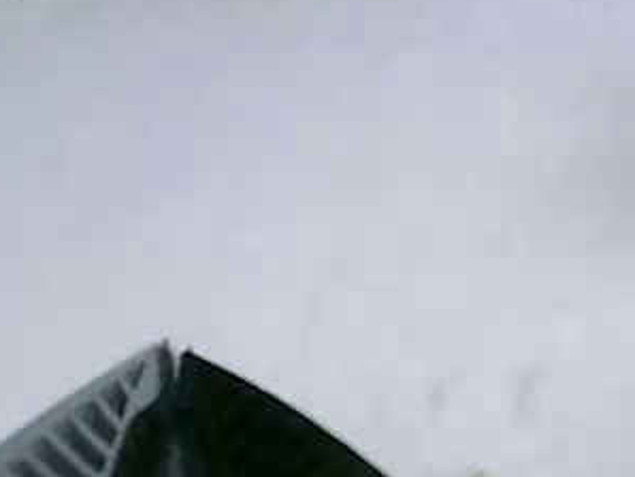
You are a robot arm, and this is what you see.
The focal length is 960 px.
Q1. Give the depth of the spot at pixel (290, 199) relative to the camera. Measure in millimeters.
A1. 343 mm.

Q2. Give the depth of the spot at pixel (214, 5) relative to the camera. Measure in millimeters.
A2. 470 mm.

Q3. Give the depth of the spot at pixel (559, 250) relative to the camera. Measure in millimeters.
A3. 301 mm.

Q4. Give the depth of the spot at pixel (145, 118) relative to the camera. Measure in millimeters.
A4. 402 mm.

Q5. Give the depth of the spot at pixel (546, 265) relative to the camera. Measure in millimeters.
A5. 297 mm.

Q6. Give the depth of the spot at pixel (393, 392) relative to the camera. Measure in millimeters.
A6. 271 mm.

